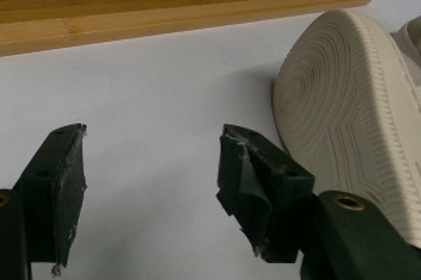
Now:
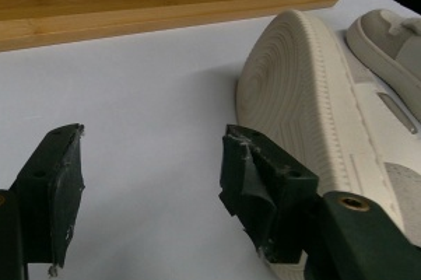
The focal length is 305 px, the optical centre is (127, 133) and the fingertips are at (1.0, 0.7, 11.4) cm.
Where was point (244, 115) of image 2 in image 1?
[283, 118]
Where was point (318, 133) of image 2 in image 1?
[377, 139]
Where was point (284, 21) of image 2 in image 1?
[331, 21]
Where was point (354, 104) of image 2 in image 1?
[417, 108]
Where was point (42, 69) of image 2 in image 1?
[76, 68]
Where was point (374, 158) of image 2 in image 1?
out of view
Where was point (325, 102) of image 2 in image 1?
[384, 106]
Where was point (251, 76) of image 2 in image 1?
[291, 77]
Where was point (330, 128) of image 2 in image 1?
[391, 133]
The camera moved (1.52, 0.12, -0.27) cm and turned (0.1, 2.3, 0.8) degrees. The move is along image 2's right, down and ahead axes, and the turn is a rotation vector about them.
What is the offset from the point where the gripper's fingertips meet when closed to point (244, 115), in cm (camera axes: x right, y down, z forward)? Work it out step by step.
In image 1: (283, 118)
Lens distortion: small
Corrected for the turn = (283, 118) rotated by (-0.1, -2.3, -0.8) degrees = (268, 117)
Shift in x = 268 - 244 = 24 px
Pixels from centre = 268 - 127 = 141 px
Depth = (focal length * move right - pixels from centre * move ahead) / shift = (305 * 1.52 - 141 * (-0.27)) / 24 = (463.6 - (-38.07)) / 24 = 501.67 / 24 = 20.9 cm
Right of the camera = (x - centre x) * depth / focal length = (244 - 127) * 20.9 / 305 = 8.0 cm
Down from the camera = (y - centre y) * depth / focal length = (115 - 133) * 20.9 / 305 = -1.2 cm
From the fingertips = (right, down, depth) - fingertips = (8.0, -1.2, 20.9) - (1.0, 0.7, 11.4) = (7.0, -1.9, 9.5) cm
Would closing now pinch that exact spot? no
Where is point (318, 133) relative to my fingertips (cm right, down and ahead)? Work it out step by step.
In image 1: (377, 139)
Lens distortion: small
Corrected for the turn = (377, 139) rotated by (-0.1, -2.3, -0.8) degrees = (357, 136)
Shift in x = 357 - 318 = 39 px
Pixels from centre = 357 - 127 = 230 px
Depth = (focal length * move right - pixels from centre * move ahead) / shift = (305 * 1.52 - 230 * (-0.27)) / 39 = (463.6 - (-62.1)) / 39 = 525.7 / 39 = 13.5 cm
Right of the camera = (x - centre x) * depth / focal length = (318 - 127) * 13.5 / 305 = 8.5 cm
Down from the camera = (y - centre y) * depth / focal length = (133 - 133) * 13.5 / 305 = 0.0 cm
From the fingertips = (right, down, depth) - fingertips = (8.5, 0.0, 13.5) - (1.0, 0.7, 11.4) = (7.5, -0.7, 2.1) cm
Would closing now pinch that exact spot? no
